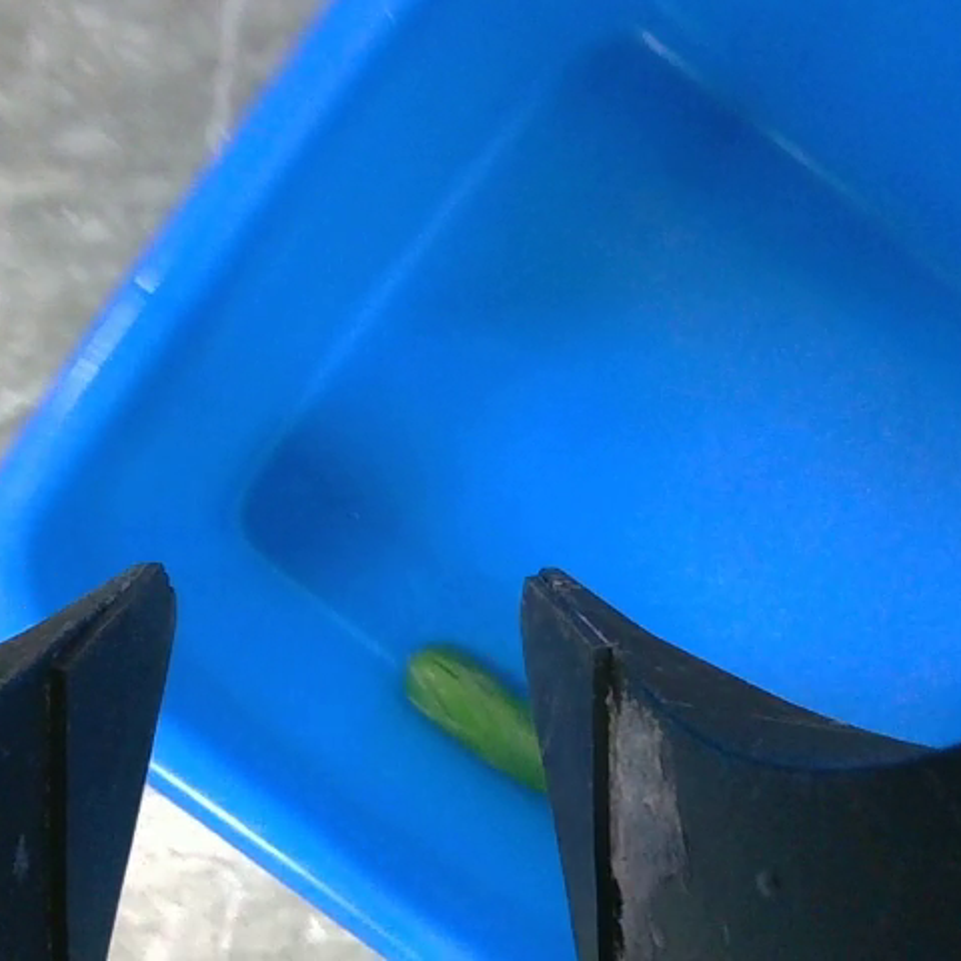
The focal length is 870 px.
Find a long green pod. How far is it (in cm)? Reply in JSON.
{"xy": [453, 689], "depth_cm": 31.3}
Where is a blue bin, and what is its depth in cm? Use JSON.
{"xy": [683, 299], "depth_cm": 32.1}
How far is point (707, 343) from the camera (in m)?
0.32
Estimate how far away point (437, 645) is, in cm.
32.5
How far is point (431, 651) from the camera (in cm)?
31.9
